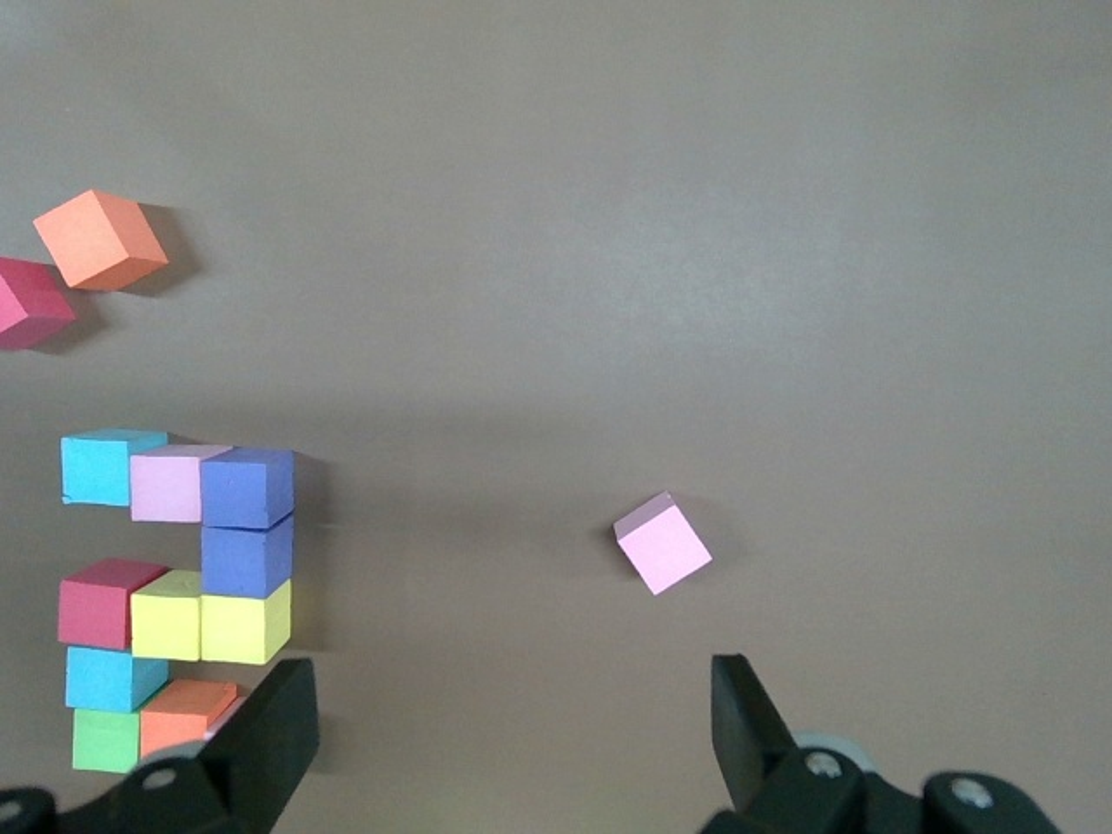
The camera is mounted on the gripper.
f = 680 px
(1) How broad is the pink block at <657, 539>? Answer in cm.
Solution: I'd say 6.0 centimetres.
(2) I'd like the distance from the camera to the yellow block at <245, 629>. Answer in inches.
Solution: The camera is 23.6 inches from the yellow block at <245, 629>.
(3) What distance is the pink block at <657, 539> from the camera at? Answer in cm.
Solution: Depth: 57.8 centimetres.
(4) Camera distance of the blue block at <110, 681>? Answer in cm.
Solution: Roughly 60.8 centimetres.
